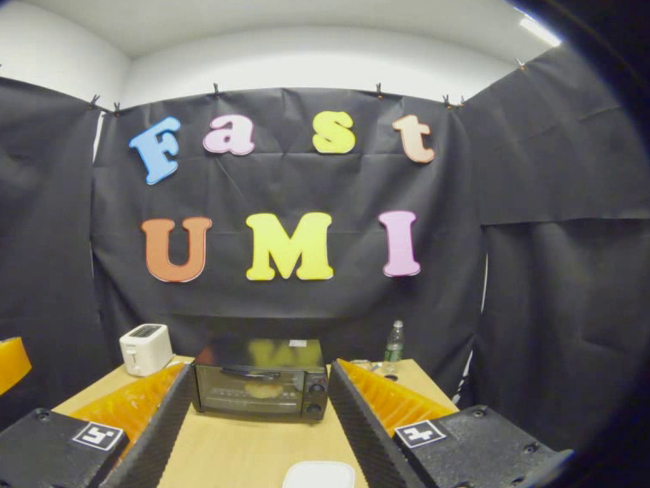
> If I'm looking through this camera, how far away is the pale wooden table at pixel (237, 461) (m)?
I'd estimate 0.390 m.
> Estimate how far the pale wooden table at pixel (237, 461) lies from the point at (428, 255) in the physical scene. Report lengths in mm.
It comes to 1150 mm.
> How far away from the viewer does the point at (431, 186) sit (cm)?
Somewhere near 122.7 cm.
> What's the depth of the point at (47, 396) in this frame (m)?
That's 0.513 m.
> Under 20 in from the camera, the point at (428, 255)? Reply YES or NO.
NO
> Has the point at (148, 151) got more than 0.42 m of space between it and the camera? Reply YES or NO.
YES
